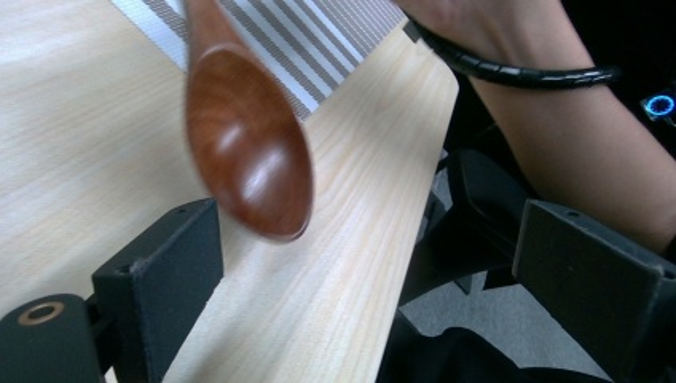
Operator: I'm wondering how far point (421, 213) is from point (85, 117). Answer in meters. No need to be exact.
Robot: Somewhere around 0.19 m.
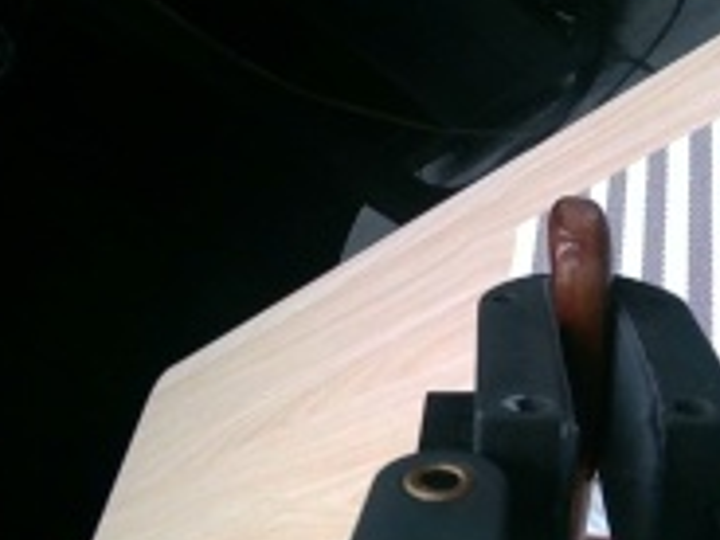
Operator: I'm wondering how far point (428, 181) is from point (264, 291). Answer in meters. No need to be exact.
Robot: Somewhere around 0.40 m.
